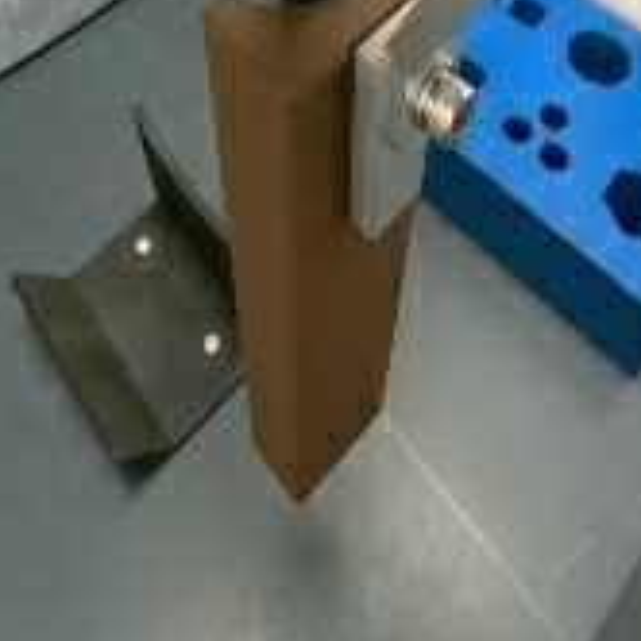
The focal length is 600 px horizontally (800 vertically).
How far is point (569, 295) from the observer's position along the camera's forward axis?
1.214 ft

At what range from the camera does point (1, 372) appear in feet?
1.225

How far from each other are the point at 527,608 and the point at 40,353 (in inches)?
12.03

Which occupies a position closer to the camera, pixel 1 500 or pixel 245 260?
pixel 245 260

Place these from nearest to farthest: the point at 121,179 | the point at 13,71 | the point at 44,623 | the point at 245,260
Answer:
the point at 245,260 → the point at 44,623 → the point at 121,179 → the point at 13,71

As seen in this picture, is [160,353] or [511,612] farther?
[160,353]

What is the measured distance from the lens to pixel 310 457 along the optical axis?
22.5 centimetres

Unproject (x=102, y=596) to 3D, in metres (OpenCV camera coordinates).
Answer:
(-0.116, 0.110, 0.323)

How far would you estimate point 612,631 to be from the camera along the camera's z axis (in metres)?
0.303

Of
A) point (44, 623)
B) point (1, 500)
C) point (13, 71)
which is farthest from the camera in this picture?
point (13, 71)

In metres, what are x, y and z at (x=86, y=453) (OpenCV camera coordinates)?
(-0.136, 0.058, 0.353)

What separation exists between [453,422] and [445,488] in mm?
31

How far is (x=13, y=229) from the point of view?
1.361 feet

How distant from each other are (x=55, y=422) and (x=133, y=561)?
8.3 centimetres

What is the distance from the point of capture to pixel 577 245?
34.6 centimetres

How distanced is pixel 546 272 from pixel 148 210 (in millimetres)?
263

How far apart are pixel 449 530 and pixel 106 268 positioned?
24.6cm

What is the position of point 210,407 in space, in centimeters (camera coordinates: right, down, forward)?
(-6.5, 3.8, 35.7)

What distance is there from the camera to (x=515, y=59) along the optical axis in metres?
0.405

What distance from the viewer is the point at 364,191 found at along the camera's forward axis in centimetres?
14.1

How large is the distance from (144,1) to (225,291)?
24.6cm

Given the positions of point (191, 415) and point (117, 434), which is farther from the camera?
point (191, 415)

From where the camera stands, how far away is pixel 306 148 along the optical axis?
0.130 metres
